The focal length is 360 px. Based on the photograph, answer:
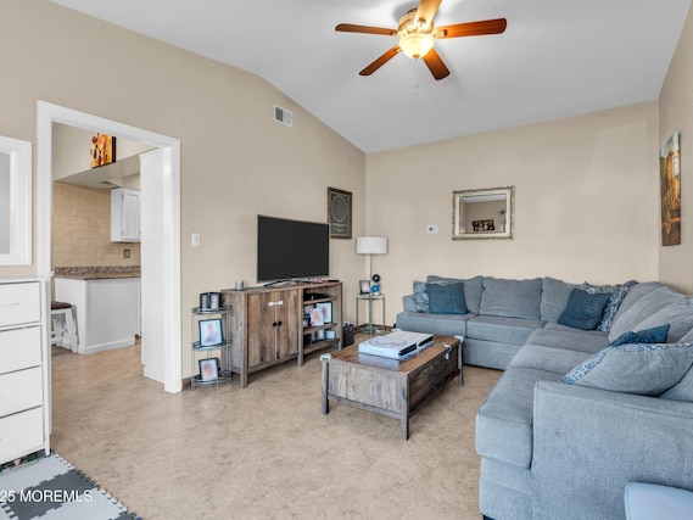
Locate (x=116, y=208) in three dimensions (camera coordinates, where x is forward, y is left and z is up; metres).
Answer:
(5.26, 3.28, 0.73)

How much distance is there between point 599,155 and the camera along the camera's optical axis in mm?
3832

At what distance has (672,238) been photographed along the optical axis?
2879 mm

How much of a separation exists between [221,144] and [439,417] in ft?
9.97

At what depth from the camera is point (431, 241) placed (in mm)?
4971

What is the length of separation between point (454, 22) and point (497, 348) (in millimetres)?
2879

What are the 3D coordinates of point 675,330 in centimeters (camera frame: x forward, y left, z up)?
(159, -152, -33)

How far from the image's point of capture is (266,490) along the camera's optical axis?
1776mm

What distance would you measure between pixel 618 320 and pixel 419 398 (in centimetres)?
166

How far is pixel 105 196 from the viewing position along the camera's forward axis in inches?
212

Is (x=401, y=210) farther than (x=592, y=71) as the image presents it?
Yes

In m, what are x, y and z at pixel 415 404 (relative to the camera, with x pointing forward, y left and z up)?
(2.34, -0.46, -0.95)

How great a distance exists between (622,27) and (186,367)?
14.5ft

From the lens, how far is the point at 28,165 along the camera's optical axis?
228 centimetres

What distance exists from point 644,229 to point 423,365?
121 inches

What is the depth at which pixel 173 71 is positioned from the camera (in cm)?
309

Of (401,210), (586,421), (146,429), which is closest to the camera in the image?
(586,421)

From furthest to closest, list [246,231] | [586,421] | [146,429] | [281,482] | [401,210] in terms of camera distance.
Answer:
[401,210]
[246,231]
[146,429]
[281,482]
[586,421]

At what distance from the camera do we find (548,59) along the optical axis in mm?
3007

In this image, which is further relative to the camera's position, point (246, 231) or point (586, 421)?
point (246, 231)

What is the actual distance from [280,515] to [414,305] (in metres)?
2.96

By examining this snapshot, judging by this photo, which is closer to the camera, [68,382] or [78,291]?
[68,382]

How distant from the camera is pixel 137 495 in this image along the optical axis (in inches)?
69.8
